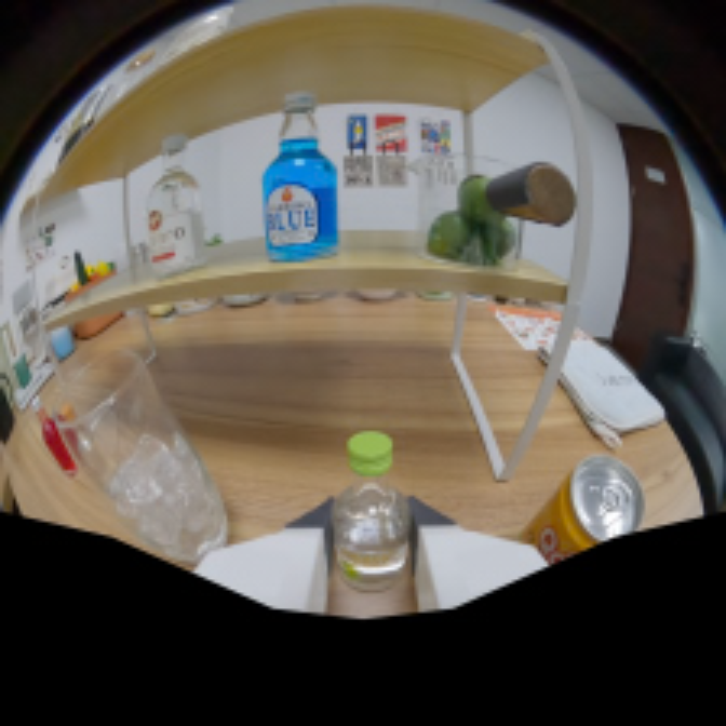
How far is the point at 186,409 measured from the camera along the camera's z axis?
0.899ft

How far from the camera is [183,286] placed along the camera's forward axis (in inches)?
4.83

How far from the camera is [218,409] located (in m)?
0.276

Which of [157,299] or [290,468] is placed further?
[290,468]

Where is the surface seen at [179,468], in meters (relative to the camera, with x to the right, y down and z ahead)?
(-0.089, 0.050, 0.109)

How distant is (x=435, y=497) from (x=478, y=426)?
0.093 meters

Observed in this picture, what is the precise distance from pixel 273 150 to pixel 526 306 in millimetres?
1868

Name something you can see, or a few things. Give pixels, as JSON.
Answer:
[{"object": "small green-capped bottle", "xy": [371, 516]}]

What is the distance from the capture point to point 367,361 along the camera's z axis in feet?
1.171

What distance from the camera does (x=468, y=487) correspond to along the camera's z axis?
0.195m

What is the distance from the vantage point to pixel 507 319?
485 millimetres

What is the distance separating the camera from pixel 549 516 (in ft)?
0.310

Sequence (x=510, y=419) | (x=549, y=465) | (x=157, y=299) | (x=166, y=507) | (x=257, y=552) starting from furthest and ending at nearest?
(x=510, y=419) > (x=549, y=465) > (x=157, y=299) > (x=166, y=507) > (x=257, y=552)

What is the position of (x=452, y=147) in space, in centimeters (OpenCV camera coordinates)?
(59.0, -144.7, 138.4)

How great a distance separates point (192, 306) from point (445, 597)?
65.9 cm

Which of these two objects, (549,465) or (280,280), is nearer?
(280,280)

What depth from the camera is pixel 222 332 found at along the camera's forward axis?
0.448 meters

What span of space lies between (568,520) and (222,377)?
14.47 inches
